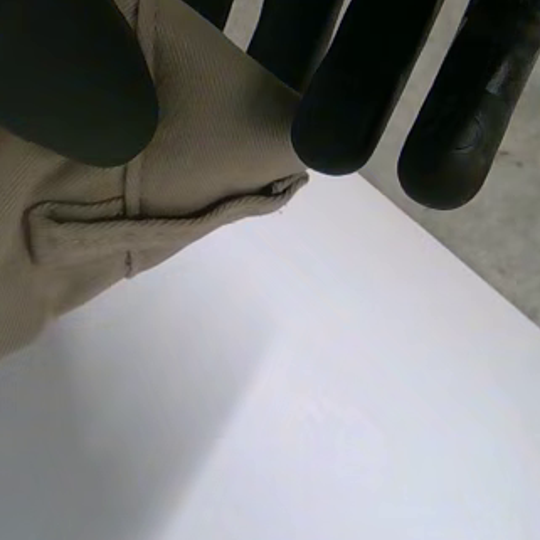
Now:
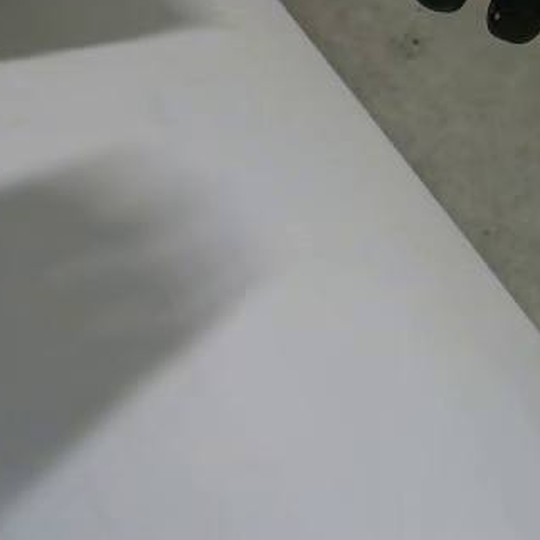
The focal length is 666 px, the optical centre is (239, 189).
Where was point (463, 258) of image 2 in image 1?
[409, 238]
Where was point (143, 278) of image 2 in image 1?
[85, 341]
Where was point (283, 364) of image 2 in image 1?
[233, 387]
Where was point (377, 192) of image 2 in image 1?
[313, 196]
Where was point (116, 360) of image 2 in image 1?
[69, 424]
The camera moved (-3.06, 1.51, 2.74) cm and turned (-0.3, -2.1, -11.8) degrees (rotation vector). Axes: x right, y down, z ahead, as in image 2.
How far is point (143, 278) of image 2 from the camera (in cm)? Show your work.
In image 1: (85, 341)
Lens distortion: small
Corrected for the turn = (85, 341) rotated by (0.3, 2.1, 11.8) degrees = (83, 304)
Disparity in x = 83 − 143 = -60 px
Pixels from centre = 83 − 239 = -156 px
Depth = (focal length × move right − pixels from centre × move ahead) / disparity = (666 × (-3.06) − (-156) × 2.74) / (-60) = (-2037.96 − (-427.44)) / (-60) = -1610.52 / (-60) = 26.8 cm
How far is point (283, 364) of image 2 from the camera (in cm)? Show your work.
In image 1: (233, 387)
Lens distortion: small
Corrected for the turn = (233, 387) rotated by (0.3, 2.1, 11.8) degrees = (217, 380)
Disparity in x = 217 − 283 = -66 px
Pixels from centre = 217 − 239 = -22 px
Depth = (focal length × move right − pixels from centre × move ahead) / disparity = (666 × (-3.06) − (-22) × 2.74) / (-66) = (-2037.96 − (-60.28)) / (-66) = -1977.68 / (-66) = 30.0 cm
